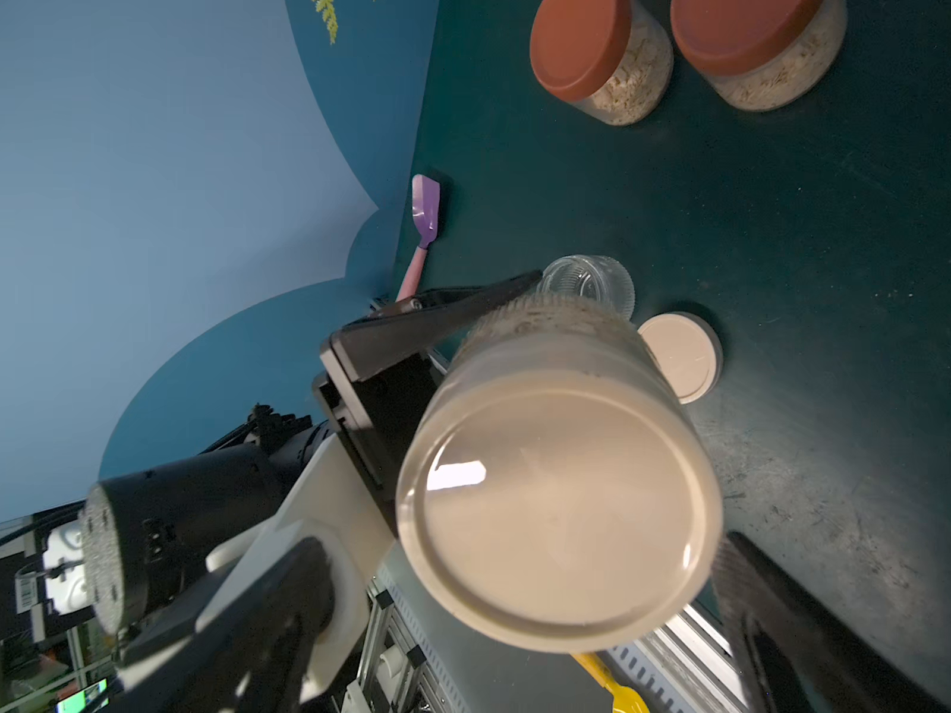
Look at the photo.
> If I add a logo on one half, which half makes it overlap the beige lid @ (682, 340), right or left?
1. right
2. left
1
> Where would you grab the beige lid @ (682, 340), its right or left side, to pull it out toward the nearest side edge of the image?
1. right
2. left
1
